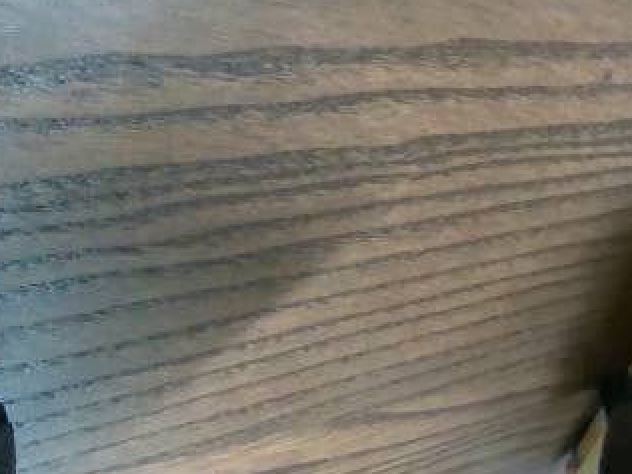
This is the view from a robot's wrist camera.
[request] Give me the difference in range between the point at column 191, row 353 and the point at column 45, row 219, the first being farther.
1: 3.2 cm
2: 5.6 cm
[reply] 1
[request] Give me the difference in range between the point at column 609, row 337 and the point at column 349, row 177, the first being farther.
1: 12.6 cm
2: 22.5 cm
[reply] 1
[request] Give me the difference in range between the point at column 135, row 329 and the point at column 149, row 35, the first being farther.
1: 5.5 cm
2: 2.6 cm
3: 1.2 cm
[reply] 2
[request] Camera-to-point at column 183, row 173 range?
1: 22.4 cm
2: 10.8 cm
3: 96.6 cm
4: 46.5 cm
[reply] 2
